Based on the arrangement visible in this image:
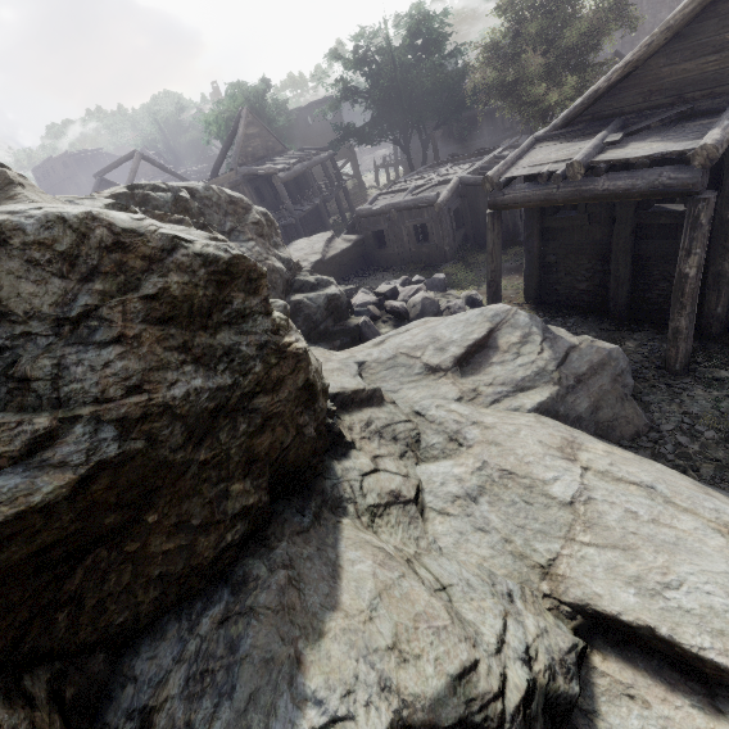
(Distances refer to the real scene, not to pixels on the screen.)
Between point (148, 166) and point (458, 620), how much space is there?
57.6 metres

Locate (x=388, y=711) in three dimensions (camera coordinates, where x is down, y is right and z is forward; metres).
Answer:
(2.43, 0.16, 2.93)

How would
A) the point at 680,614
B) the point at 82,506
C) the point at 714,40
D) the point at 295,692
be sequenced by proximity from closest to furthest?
1. the point at 82,506
2. the point at 295,692
3. the point at 680,614
4. the point at 714,40

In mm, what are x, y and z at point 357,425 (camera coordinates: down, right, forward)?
(1038, -129, 7052)

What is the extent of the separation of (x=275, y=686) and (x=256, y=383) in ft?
8.00

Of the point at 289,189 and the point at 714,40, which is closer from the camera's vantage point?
the point at 714,40

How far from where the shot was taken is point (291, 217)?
2393 centimetres

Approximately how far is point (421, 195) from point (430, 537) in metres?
15.9

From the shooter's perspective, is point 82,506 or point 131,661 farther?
point 131,661

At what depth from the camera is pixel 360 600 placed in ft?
12.1

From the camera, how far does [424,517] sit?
582cm

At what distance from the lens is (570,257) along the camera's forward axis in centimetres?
1229

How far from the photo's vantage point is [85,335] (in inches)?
124

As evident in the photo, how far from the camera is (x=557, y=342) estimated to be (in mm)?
9231

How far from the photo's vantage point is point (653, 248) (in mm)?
10546

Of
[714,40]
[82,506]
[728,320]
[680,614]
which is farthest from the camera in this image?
[728,320]

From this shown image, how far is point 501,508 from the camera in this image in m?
5.61

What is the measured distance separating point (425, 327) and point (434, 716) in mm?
8288

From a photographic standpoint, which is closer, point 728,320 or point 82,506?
point 82,506

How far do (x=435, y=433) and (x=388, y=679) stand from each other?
4357mm

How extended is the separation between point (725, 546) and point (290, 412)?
511cm

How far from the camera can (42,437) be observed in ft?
8.68

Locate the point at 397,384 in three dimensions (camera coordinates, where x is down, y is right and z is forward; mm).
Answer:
(416, 685, 8766)
